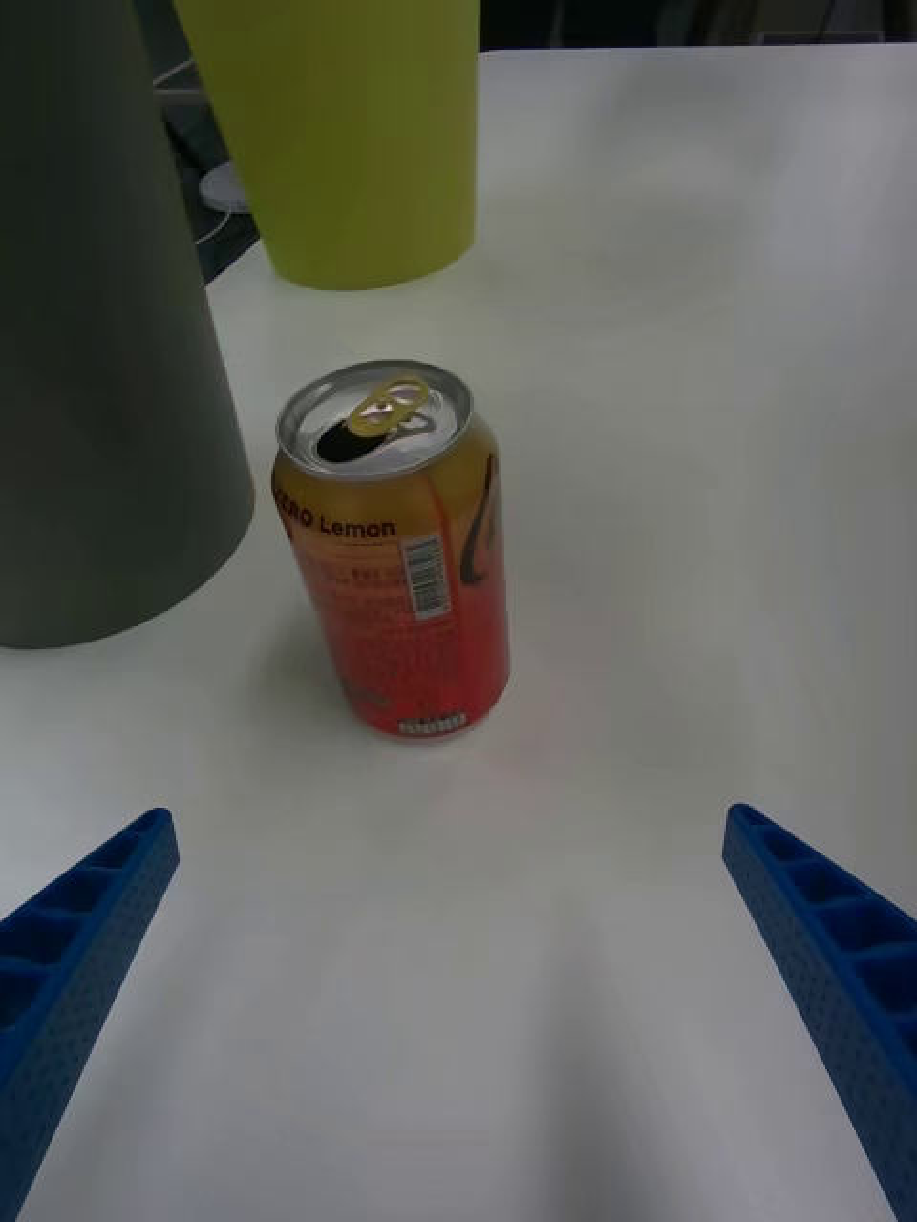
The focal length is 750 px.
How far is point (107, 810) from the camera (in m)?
0.28
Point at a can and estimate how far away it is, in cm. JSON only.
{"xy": [390, 503], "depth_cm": 19.5}
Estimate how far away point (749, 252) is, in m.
0.51
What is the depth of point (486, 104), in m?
0.78
